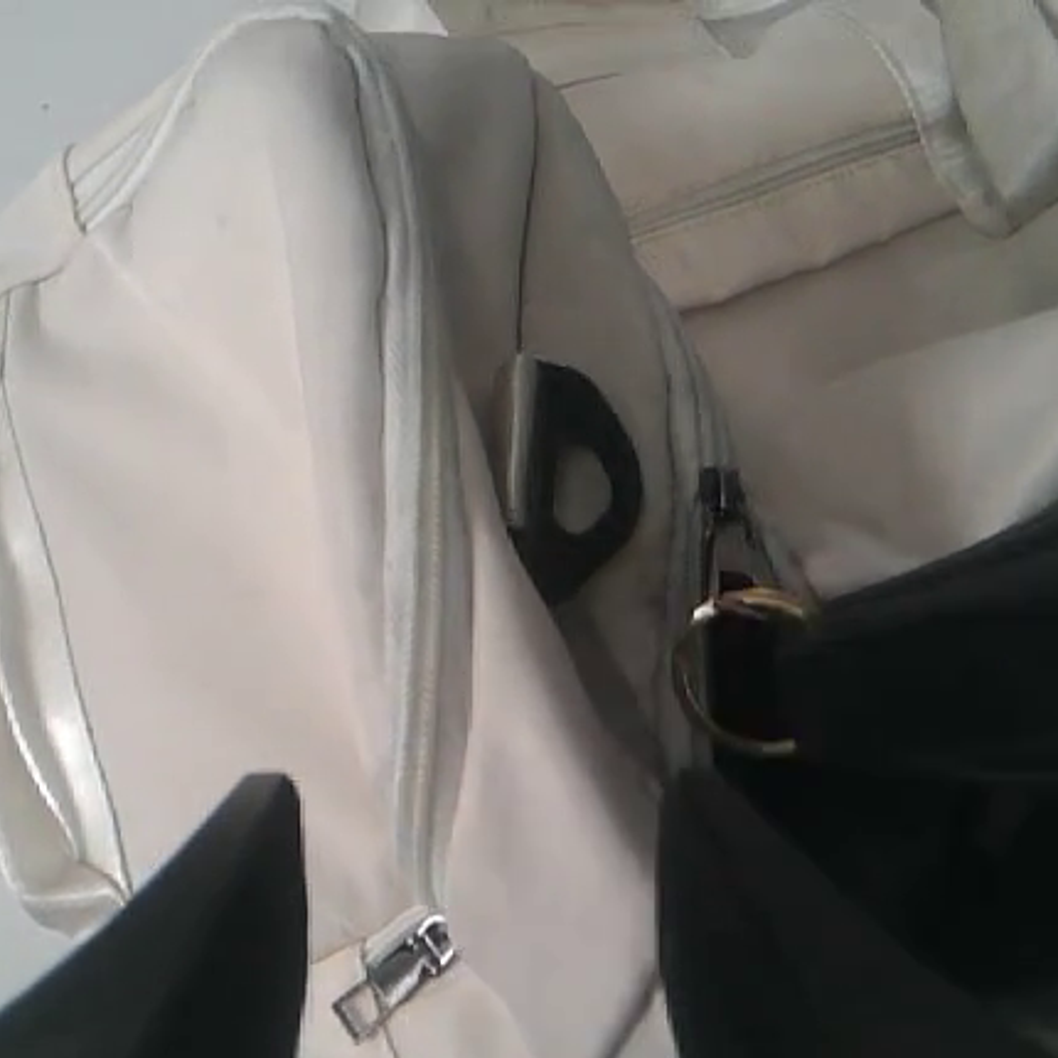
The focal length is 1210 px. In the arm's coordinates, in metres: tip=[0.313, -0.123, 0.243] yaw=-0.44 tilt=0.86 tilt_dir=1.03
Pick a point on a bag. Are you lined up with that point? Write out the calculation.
Bag: pixel (266, 380)
Going straight down, the gripper lands at: (376, 1044)
Gap right in the image ≈ -0.034 m
Gap up in the image ≈ 0.135 m
Image right, in the arm's axes = (cos(yaw), sin(yaw)) = (cos(-0.44), sin(-0.44)) = (0.905, -0.426)
Image up, in the arm's axes = (-sin(yaw), cos(yaw)) = (0.426, 0.905)
Move = gap right × image right + gap up × image up = -0.034 × (0.905, -0.426) + 0.135 × (0.426, 0.905) = (0.027, 0.137) m
Target = tip + move = (0.313, -0.123) + (0.027, 0.137) = (0.340, 0.014) m
Distance to move = √(0.027² + 0.137²) = 0.140 m
Lined up (within 0.02 m)? 0.140 ≥ 0.02, so no
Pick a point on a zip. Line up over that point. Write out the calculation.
Zip: pixel (754, 185)
Going straight down, the gripper lands at: (376, 1044)
Gap right in the image ≈ 0.121 m
Gap up in the image ≈ 0.276 m
Image right, in the arm's axes = (cos(yaw), sin(yaw)) = (cos(-0.44), sin(-0.44)) = (0.905, -0.426)
Image up, in the arm's axes = (-sin(yaw), cos(yaw)) = (0.426, 0.905)
Move = gap right × image right + gap up × image up = 0.121 × (0.905, -0.426) + 0.276 × (0.426, 0.905) = (0.227, 0.198) m
Target = tip + move = (0.313, -0.123) + (0.227, 0.198) = (0.540, 0.075) m
Distance to move = √(0.227² + 0.198²) = 0.301 m
Lined up to begin with (within 0.02 m)? 0.301 ≥ 0.02, so no
